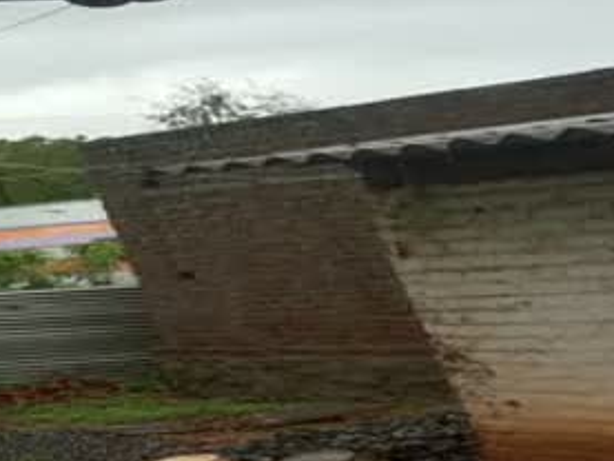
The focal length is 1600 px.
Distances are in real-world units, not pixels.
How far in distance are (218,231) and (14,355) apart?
4.84m

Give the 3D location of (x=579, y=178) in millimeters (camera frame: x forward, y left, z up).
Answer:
(9430, -1550, 300)

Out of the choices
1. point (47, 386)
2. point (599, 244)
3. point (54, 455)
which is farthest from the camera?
point (47, 386)

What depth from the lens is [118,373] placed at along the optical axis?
2362 cm

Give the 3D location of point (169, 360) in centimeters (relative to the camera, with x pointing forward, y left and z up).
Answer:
(2228, 192, -181)

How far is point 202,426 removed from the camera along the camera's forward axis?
56.3 ft

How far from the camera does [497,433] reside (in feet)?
33.2

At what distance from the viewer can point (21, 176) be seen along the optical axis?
175 feet

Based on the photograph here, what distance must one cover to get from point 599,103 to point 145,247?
723 cm

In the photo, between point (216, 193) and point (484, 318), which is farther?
point (216, 193)

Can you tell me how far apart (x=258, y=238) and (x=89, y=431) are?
3.94 metres

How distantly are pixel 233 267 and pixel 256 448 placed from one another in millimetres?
7832

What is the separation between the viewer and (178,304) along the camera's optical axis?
21.6 m

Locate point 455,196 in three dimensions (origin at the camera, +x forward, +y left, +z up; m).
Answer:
(9.95, -0.90, 0.21)

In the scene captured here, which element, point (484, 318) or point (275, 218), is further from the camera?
point (275, 218)

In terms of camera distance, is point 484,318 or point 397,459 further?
point 397,459

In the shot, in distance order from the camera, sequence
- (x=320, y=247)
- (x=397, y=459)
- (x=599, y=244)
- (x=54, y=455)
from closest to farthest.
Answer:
(x=599, y=244)
(x=397, y=459)
(x=54, y=455)
(x=320, y=247)

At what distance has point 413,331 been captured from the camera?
1906 centimetres

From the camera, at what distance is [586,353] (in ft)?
31.3

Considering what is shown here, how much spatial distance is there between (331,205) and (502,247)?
9.17m

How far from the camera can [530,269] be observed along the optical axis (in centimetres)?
970

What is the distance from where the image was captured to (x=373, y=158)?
9.70 m

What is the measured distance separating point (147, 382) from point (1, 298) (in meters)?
2.51
